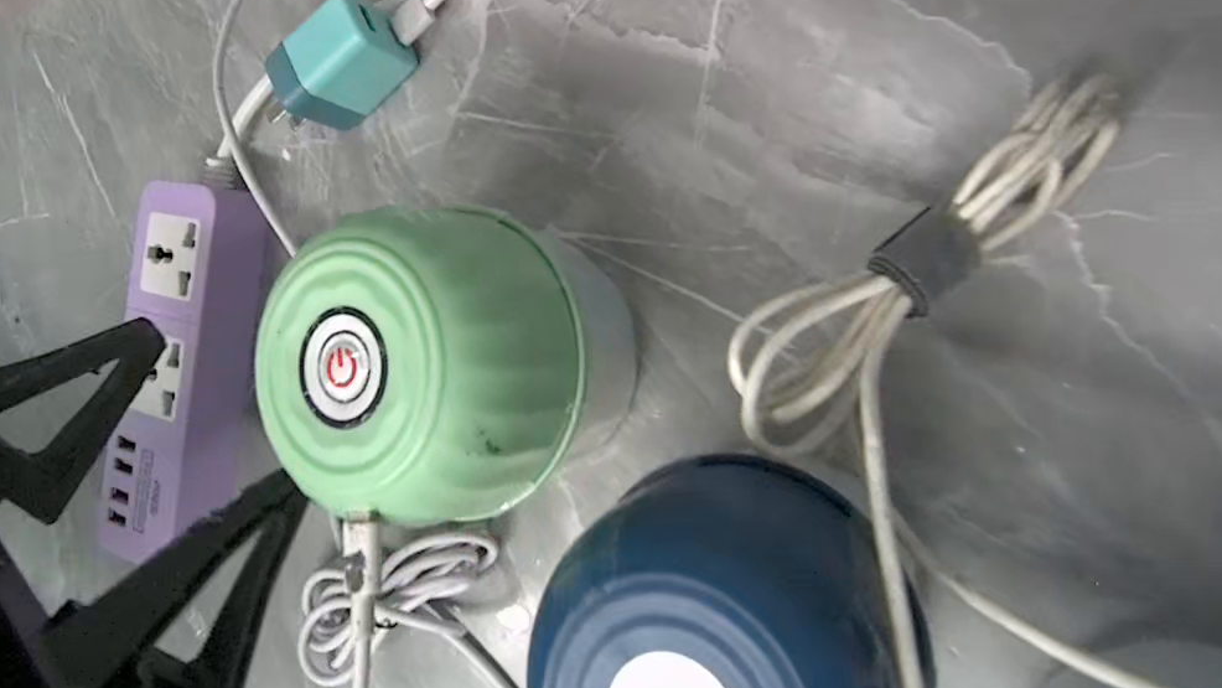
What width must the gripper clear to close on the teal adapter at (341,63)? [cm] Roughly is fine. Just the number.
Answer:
5
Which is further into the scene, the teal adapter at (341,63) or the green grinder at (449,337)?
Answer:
teal adapter
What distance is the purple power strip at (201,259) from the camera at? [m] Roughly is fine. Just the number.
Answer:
0.36
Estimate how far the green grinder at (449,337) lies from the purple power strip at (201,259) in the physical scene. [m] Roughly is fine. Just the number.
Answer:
0.20
